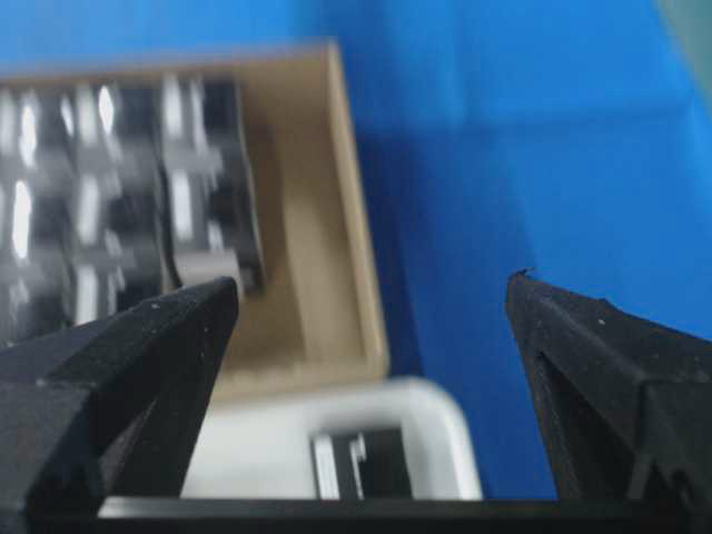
the box seen at (362,462) depth estimate (inches): 13.6
the spot at pixel (293,300) depth value (inches): 17.6
the spot at pixel (435,26) distance from viewpoint (inches): 20.7
the spot at pixel (498,319) distance from viewpoint (inches): 17.3
depth to the spot at pixel (48,127) (inches): 16.6
measured depth of the spot at pixel (551,155) (inches): 19.2
